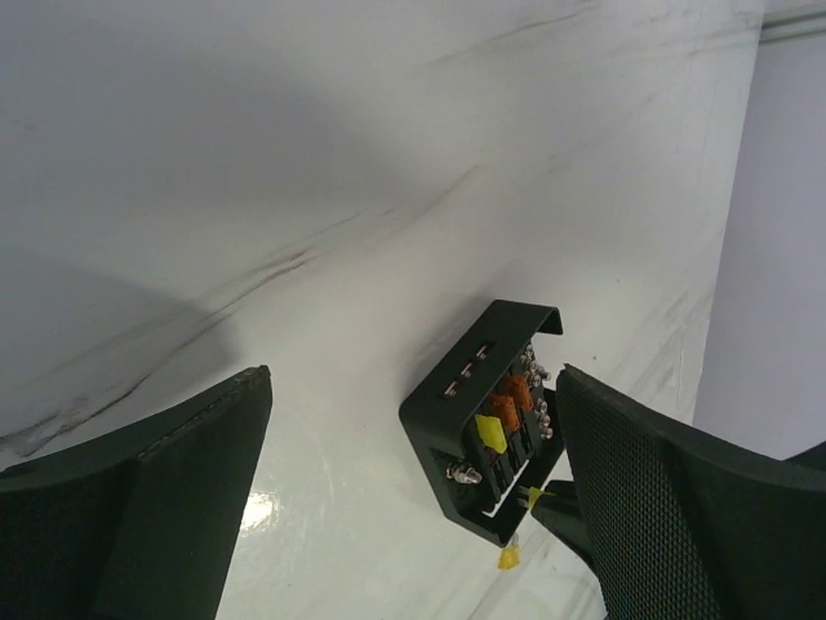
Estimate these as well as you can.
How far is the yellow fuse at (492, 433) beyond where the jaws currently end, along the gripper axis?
Counting only the direction the gripper points, the yellow fuse at (492, 433) is ahead of the jaw tips by 17 mm.

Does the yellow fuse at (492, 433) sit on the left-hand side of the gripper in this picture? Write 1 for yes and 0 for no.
0

